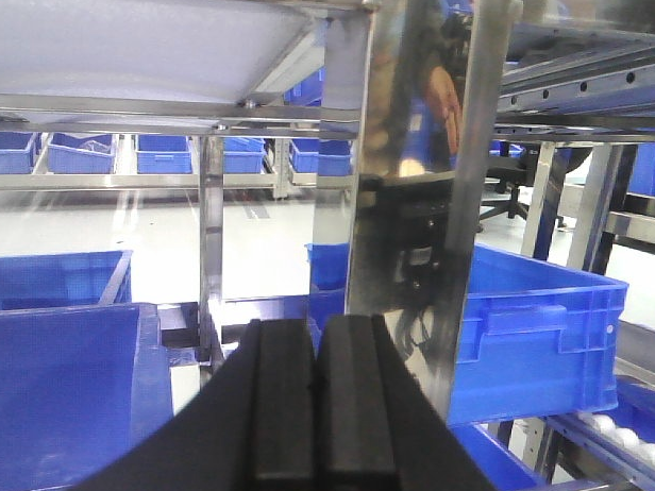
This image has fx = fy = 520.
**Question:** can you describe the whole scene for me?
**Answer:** a metal rack with shiny upright posts stands in front of the camera, with blue plastic bins on and around it. more blue bins sit on shelving in the background past a pale floor, and there's a row of white rollers at the lower right. dark gripper fingers poke up from the bottom of the view.

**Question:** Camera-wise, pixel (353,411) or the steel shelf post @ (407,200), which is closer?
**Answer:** Pixel (353,411).

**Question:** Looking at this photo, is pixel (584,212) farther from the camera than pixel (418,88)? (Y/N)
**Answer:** Y.

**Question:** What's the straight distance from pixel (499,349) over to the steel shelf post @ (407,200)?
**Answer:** 50.0 cm.

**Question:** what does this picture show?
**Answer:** it shows blue plastic bins on metal racks, seen from behind a dark gripper.

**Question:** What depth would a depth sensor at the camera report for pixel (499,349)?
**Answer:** 63.7 cm.

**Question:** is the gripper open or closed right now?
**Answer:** looks closed, or very nearly

